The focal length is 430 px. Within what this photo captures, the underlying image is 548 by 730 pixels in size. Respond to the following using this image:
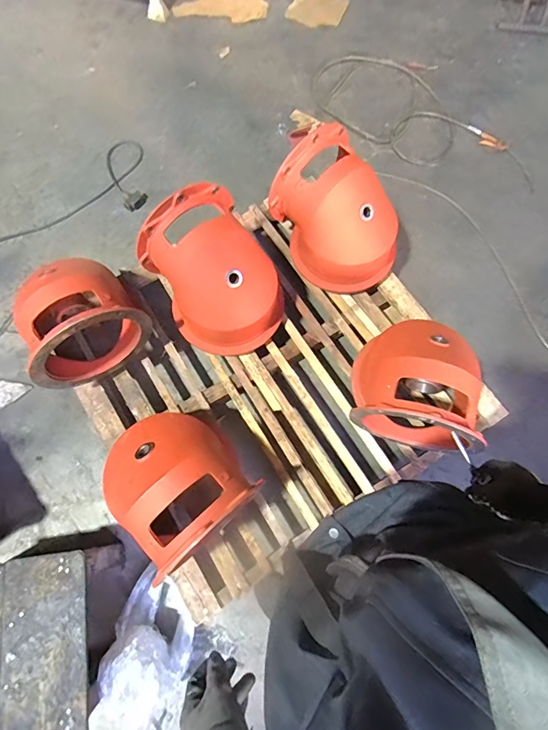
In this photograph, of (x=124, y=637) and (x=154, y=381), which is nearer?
(x=124, y=637)

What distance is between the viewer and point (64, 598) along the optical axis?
0.999 meters

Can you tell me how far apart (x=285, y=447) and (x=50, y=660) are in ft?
2.546

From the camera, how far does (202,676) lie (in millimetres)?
560

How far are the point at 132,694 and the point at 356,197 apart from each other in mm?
1441

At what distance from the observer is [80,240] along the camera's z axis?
5.773 ft

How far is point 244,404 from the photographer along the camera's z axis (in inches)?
54.08

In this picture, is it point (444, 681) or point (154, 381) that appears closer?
point (444, 681)

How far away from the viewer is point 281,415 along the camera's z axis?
4.712 ft

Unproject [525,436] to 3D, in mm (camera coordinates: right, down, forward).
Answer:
(910, 259, 1536)

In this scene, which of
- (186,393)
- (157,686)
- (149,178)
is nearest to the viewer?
(157,686)

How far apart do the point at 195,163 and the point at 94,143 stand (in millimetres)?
471

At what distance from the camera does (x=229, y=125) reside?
189.9 cm

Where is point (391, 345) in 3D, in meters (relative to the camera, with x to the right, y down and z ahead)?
(0.335, -0.055, 1.208)

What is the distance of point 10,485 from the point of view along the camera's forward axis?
1373 millimetres

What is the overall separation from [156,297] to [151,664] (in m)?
1.125

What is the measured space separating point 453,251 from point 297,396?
86.3 centimetres

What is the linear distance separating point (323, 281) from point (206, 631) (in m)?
1.150

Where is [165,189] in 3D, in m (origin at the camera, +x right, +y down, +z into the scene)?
(-0.497, -0.807, 1.951)

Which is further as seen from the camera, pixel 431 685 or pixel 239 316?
pixel 239 316

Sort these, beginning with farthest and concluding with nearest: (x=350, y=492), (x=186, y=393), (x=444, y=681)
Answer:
(x=186, y=393), (x=350, y=492), (x=444, y=681)

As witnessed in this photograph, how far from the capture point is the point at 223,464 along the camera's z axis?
1009mm

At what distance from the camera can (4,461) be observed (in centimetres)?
140.1
